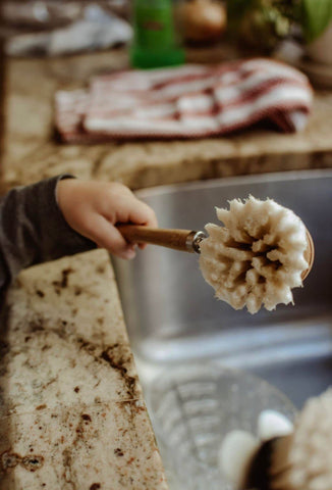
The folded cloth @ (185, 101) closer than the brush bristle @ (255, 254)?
No.
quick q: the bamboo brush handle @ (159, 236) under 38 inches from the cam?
Yes.
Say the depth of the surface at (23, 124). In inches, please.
About 32.7 inches from the camera.
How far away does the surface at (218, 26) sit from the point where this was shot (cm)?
Looks like 105.6 centimetres.
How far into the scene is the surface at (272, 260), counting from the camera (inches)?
The camera is 18.6 inches from the surface at (272, 260).
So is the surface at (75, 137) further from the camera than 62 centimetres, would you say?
Yes.
